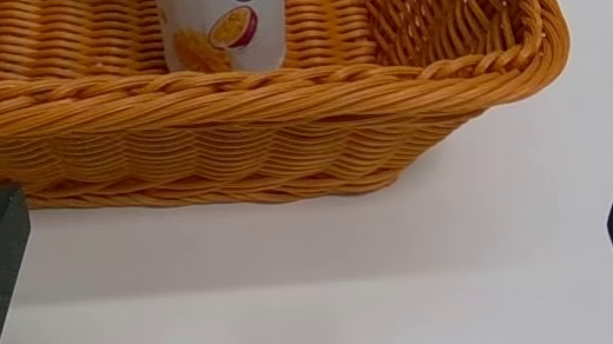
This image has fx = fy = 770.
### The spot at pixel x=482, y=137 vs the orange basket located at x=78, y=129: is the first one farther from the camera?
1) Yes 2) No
1) Yes

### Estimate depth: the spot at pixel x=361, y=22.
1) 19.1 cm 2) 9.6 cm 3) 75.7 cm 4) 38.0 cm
4) 38.0 cm

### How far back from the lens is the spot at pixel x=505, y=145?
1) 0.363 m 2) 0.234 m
1) 0.363 m

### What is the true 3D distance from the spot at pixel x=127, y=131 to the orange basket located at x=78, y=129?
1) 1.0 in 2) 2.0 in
1) 1.0 in

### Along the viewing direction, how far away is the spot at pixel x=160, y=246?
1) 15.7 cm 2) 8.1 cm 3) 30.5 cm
3) 30.5 cm

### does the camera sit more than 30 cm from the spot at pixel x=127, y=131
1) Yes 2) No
2) No

